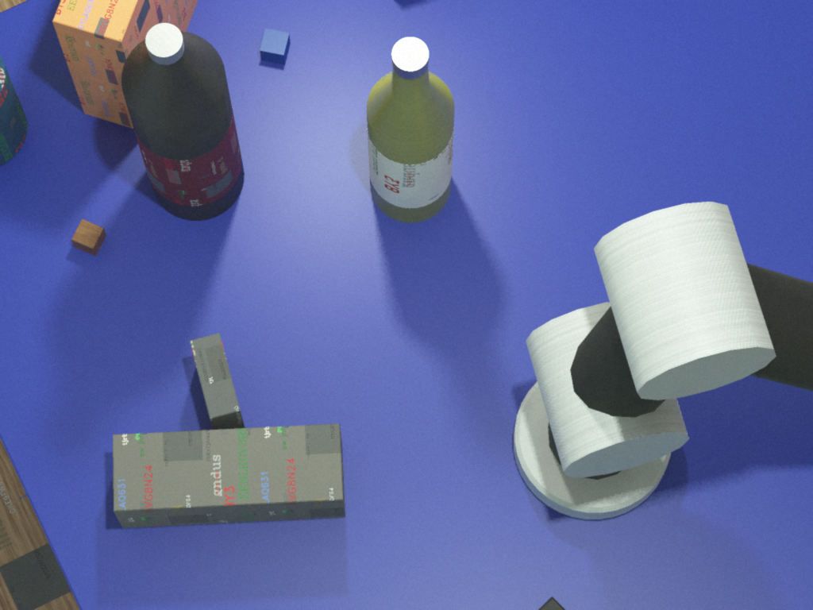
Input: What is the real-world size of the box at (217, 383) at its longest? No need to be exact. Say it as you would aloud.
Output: eight centimetres
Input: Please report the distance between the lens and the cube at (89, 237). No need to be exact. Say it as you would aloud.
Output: two hundred sixteen centimetres
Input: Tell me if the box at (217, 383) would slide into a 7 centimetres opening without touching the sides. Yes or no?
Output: yes
